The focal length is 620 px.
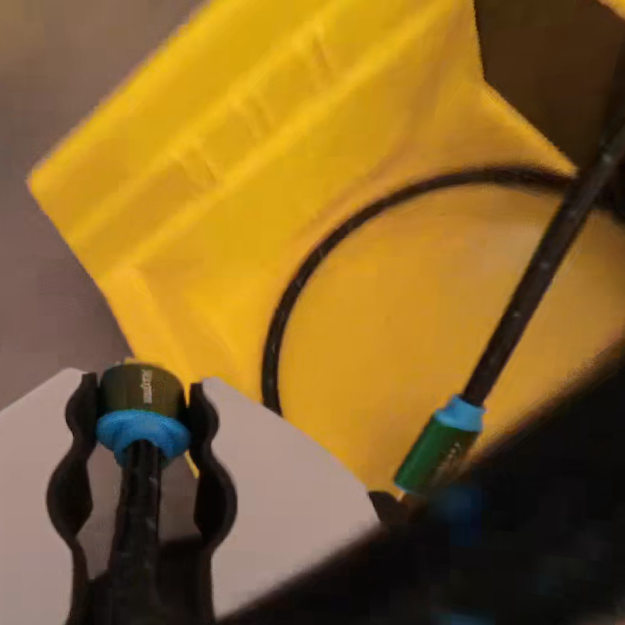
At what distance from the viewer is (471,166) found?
25.4 centimetres

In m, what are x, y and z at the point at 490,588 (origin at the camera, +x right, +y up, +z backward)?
(0.011, -0.018, -0.043)

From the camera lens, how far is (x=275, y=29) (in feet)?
0.636

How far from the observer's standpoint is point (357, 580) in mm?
55

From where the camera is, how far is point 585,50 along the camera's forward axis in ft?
0.632

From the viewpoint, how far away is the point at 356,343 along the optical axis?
9.60 inches

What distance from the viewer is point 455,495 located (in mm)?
47

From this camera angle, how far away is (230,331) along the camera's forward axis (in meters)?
0.260

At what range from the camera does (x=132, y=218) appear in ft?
0.695

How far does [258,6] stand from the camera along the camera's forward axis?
0.186 m
